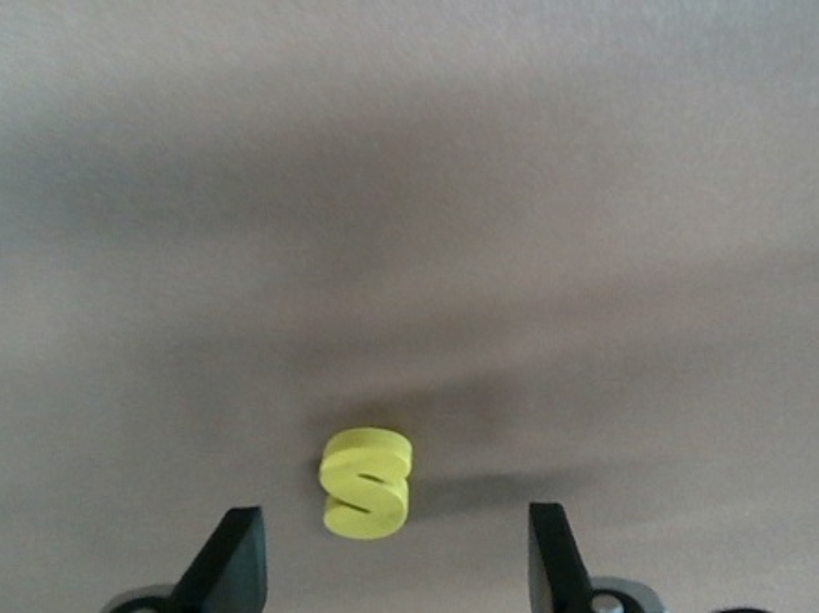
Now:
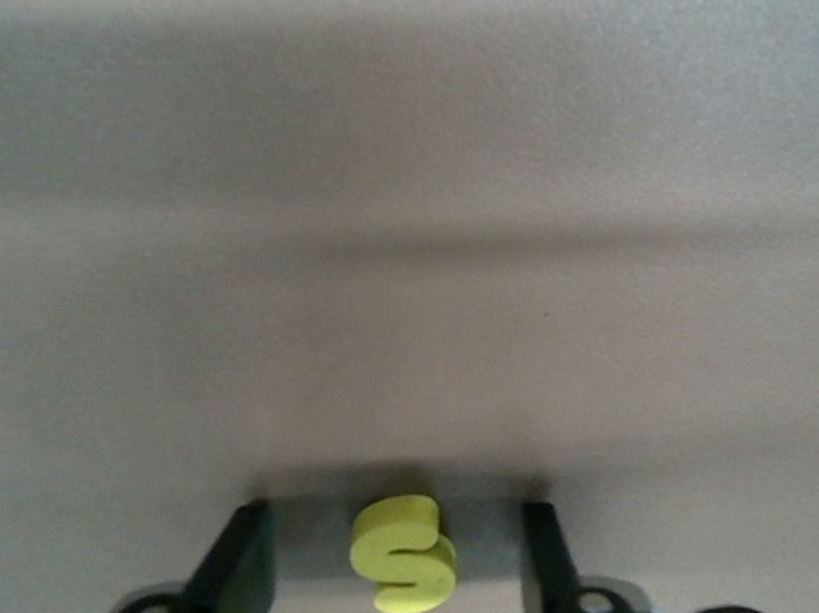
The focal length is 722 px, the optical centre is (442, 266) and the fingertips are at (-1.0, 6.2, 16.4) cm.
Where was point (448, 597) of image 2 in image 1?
[401, 525]
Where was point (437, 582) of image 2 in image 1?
[391, 513]
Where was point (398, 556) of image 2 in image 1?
[370, 483]
